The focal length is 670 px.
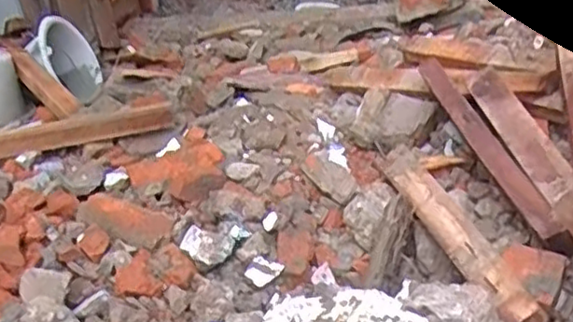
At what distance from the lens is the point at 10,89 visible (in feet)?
5.309

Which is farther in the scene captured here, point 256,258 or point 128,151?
point 128,151

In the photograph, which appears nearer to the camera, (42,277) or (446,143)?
(42,277)

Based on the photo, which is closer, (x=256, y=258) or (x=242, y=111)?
(x=256, y=258)

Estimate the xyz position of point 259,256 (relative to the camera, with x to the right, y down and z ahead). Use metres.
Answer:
(-0.040, 0.145, 1.012)

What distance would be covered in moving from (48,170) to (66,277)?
31.5 centimetres

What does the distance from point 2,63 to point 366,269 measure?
1037mm

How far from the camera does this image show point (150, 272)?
1.016 meters

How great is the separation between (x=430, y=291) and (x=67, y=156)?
784 mm

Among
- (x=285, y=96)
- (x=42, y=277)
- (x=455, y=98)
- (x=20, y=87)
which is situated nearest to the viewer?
(x=42, y=277)

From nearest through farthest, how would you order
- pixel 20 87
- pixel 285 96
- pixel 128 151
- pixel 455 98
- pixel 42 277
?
pixel 42 277, pixel 455 98, pixel 128 151, pixel 285 96, pixel 20 87

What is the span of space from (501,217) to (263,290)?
38.3cm

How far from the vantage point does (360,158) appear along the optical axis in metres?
1.185

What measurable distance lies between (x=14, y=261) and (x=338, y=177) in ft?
1.759

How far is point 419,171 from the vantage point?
3.410 feet

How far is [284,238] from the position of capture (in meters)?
1.031

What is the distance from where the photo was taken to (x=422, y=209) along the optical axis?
0.995m

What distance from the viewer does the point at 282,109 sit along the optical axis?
54.64 inches

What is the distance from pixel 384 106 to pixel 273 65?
671 mm

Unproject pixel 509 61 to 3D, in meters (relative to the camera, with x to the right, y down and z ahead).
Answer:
(0.408, -0.183, 1.216)

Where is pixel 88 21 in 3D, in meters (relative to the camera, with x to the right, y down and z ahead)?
(-0.649, -0.455, 2.189)

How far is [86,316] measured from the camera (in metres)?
0.966

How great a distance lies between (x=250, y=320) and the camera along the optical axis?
912 millimetres
